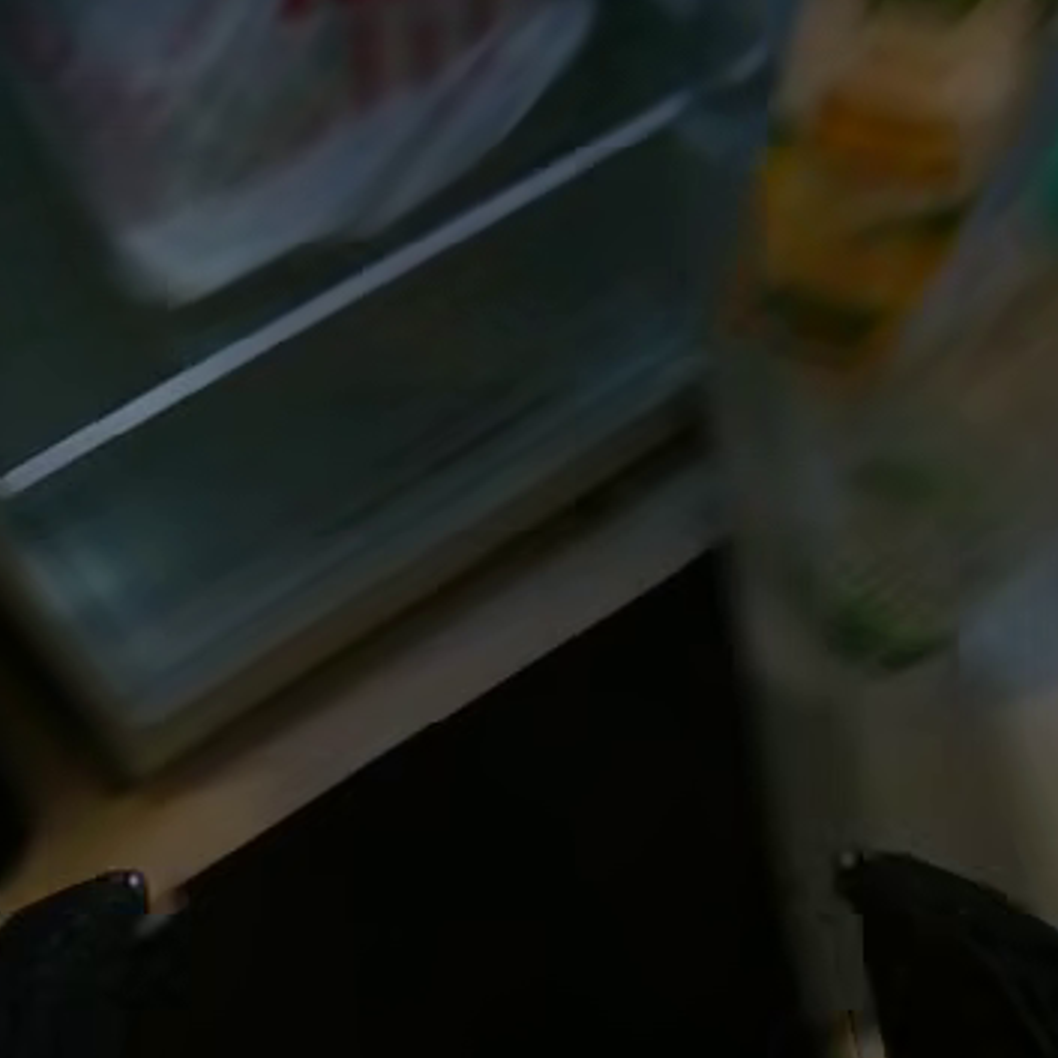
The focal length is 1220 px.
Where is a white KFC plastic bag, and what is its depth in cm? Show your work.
Location: (247, 106)
Edges: (52, 128), (508, 128)
Span in pixels = 508 − 52 = 456 px
Real span ≈ 19.3 cm
Depth = focal length × real span / span in pixels = 1220 × 19.3 / 456 = 51.6 cm
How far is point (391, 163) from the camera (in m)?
0.515
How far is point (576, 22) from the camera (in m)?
0.529
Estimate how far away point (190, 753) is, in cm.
69.3
